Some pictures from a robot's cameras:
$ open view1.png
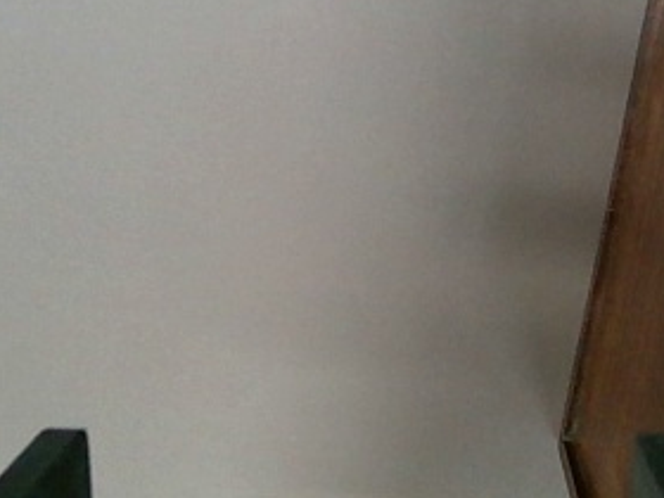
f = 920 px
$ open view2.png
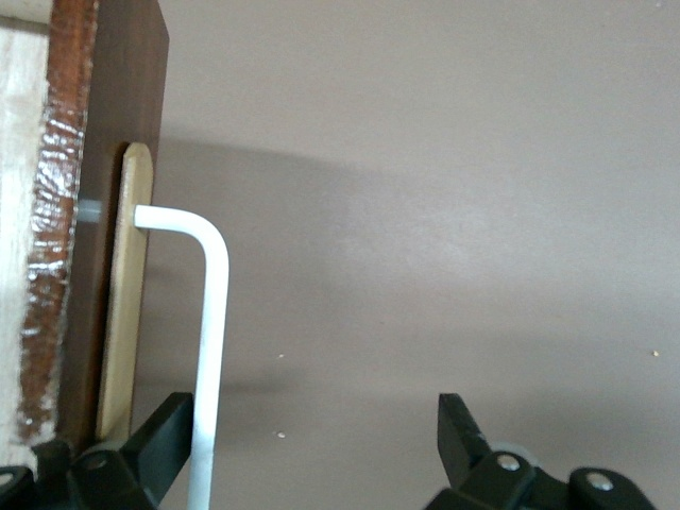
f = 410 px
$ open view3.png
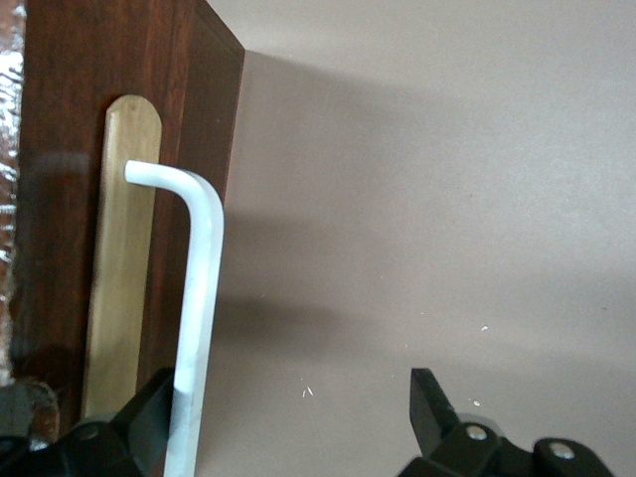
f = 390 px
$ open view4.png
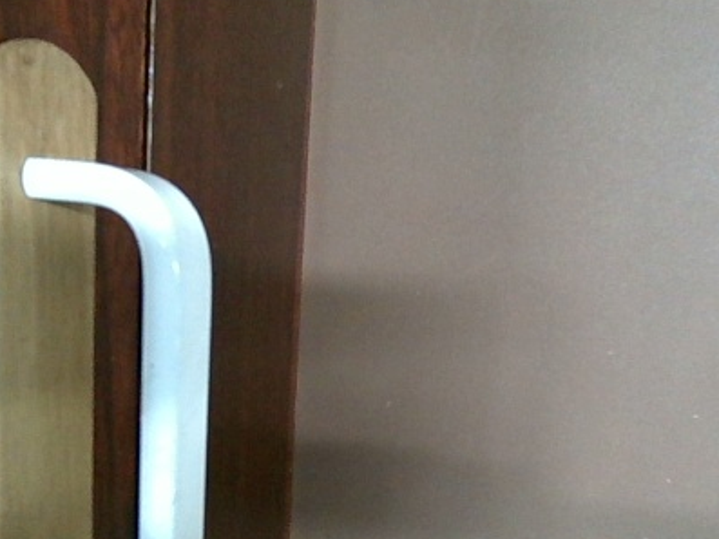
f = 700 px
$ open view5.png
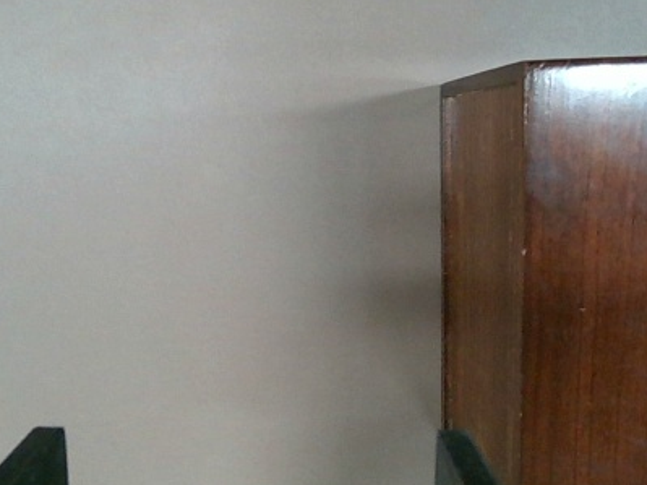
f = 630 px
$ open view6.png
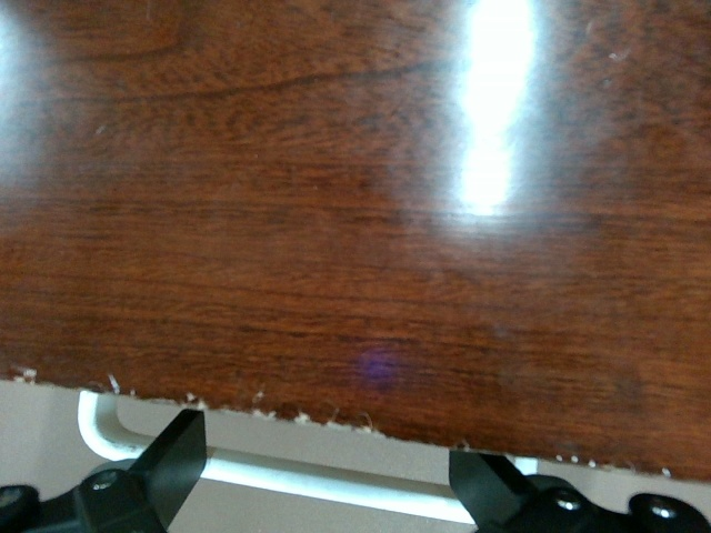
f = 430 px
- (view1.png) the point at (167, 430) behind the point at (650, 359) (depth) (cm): 21.0
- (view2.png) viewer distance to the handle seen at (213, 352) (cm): 13.1
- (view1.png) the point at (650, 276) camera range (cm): 47.5
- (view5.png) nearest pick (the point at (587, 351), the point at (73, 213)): point at (587, 351)
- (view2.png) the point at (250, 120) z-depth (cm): 28.7
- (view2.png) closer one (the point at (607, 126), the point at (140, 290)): point at (140, 290)
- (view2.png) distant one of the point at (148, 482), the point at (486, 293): point at (486, 293)
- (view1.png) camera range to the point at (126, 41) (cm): 57.5
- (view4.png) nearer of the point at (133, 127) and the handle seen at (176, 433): handle seen at (176, 433)
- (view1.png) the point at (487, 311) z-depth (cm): 61.1
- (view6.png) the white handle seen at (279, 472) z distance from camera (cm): 15.4
